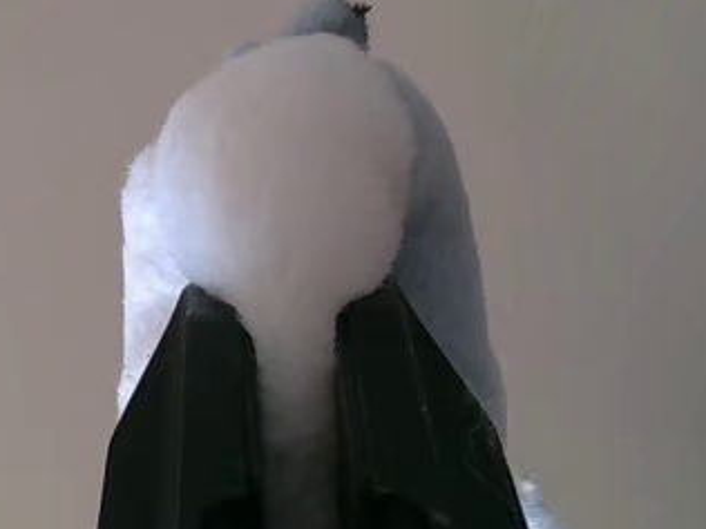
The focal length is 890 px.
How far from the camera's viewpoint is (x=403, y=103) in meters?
0.129

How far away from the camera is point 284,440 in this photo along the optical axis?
109 millimetres

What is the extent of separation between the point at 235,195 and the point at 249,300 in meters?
0.015

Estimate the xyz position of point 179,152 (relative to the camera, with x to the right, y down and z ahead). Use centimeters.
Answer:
(-2.5, -1.6, 12.4)

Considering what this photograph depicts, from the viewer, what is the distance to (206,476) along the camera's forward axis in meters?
0.086

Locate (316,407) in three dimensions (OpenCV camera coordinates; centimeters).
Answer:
(-0.5, 1.8, 11.0)

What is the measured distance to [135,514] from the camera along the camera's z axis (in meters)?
0.083

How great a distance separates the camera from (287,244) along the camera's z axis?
0.381 ft

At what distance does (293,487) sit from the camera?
107mm

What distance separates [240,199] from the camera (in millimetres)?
119

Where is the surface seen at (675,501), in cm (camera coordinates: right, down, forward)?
(7.1, 5.3, 20.9)

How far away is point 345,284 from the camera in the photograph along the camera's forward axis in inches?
4.57

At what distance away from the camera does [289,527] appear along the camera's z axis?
10.5cm
